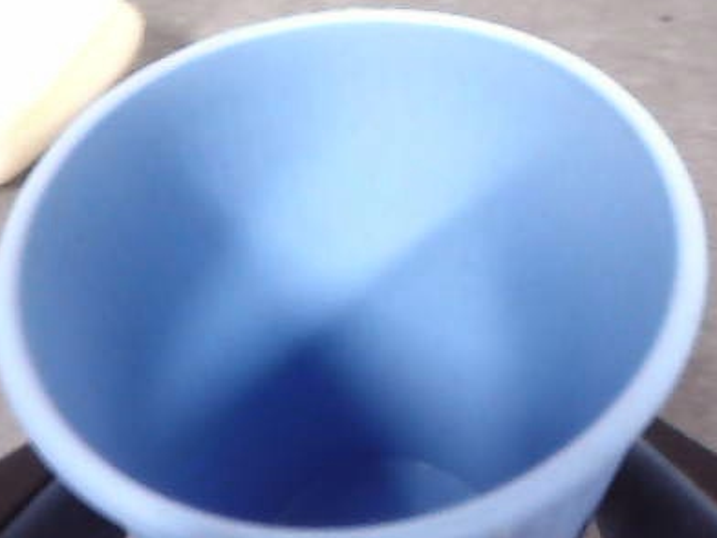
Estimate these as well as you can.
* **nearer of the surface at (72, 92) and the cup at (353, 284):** the cup at (353, 284)
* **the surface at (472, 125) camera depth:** 0.115 m
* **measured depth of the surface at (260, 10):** 0.318 m
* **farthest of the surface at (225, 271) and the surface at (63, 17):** the surface at (63, 17)
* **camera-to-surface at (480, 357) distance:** 0.141 m
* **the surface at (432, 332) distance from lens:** 0.143 m
